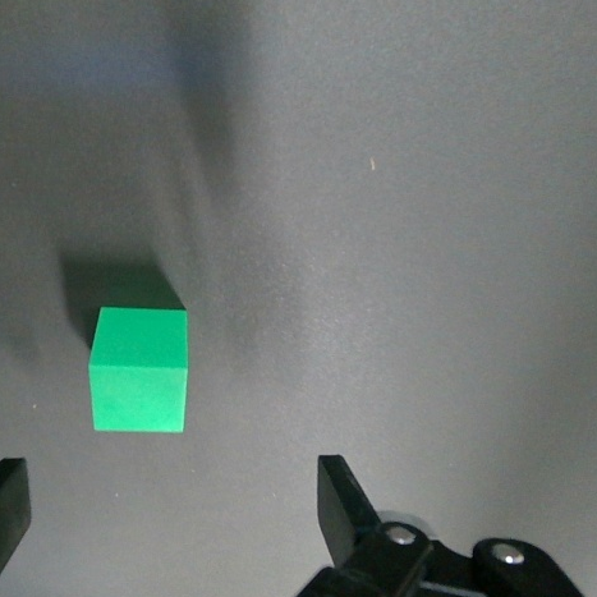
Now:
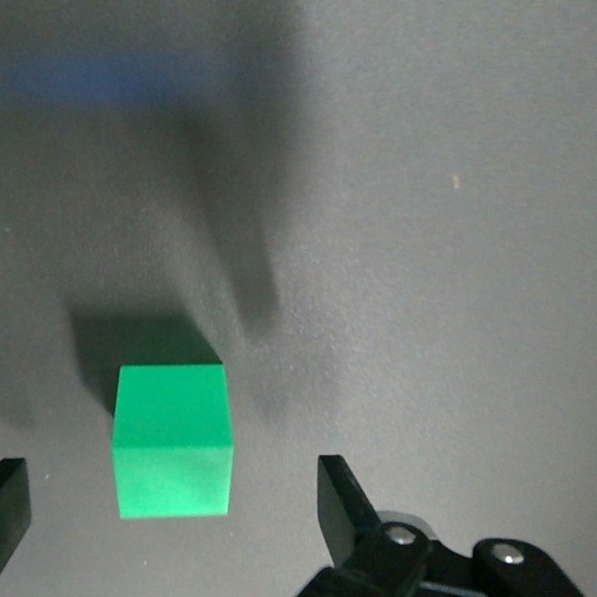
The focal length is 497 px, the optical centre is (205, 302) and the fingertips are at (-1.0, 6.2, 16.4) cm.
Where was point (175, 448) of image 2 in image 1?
[141, 368]
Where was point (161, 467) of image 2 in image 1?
[129, 385]
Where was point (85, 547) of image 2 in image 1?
[64, 476]
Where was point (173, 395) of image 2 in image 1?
[142, 331]
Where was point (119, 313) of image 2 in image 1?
[101, 260]
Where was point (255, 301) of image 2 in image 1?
[212, 256]
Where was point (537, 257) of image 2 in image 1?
[443, 232]
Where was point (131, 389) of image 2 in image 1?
[108, 325]
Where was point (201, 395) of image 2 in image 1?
[166, 333]
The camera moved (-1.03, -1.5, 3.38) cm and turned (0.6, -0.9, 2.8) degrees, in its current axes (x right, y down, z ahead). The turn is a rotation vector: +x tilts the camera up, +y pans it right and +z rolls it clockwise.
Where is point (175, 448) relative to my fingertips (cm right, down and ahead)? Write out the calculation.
Same point in image 1: (141, 368)
Lens distortion: small
Corrected for the turn = (141, 368) rotated by (-0.6, 0.9, -2.8) degrees = (152, 376)
Parallax in y = 376 - 448 = -72 px
Pixels from centre = 376 - 302 = 74 px
Depth = (focal length × move down - pixels from centre × move ahead) / parallax = (497 × (-1.5) - 74 × 3.38) / (-72) = (-745.5 - 250.12) / (-72) = -995.62 / (-72) = 13.8 cm
Right of the camera = (x - centre x) × depth / focal length = (175 - 205) × 13.8 / 497 = -0.8 cm
Down from the camera = (y - centre y) × depth / focal length = (448 - 302) × 13.8 / 497 = 4.1 cm
From the fingertips = (right, down, depth) - fingertips = (-0.8, 4.1, 13.8) - (-1.0, 6.2, 16.4) = (0.2, -2.1, -2.6) cm
Between the fingers? no
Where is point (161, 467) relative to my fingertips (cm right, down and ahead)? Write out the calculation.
Same point in image 1: (129, 385)
Lens distortion: small
Corrected for the turn = (129, 385) rotated by (-0.6, 0.9, -2.8) degrees = (141, 394)
Parallax in y = 394 - 467 = -73 px
Pixels from centre = 394 - 302 = 92 px
Depth = (focal length × move down - pixels from centre × move ahead) / parallax = (497 × (-1.5) - 92 × 3.38) / (-73) = (-745.5 - 310.96) / (-73) = -1056.46 / (-73) = 14.5 cm
Right of the camera = (x - centre x) × depth / focal length = (161 - 205) × 14.5 / 497 = -1.3 cm
Down from the camera = (y - centre y) × depth / focal length = (467 - 302) × 14.5 / 497 = 4.8 cm
From the fingertips = (right, down, depth) - fingertips = (-1.3, 4.8, 14.5) - (-1.0, 6.2, 16.4) = (-0.3, -1.4, -1.9) cm
Between the fingers? maybe
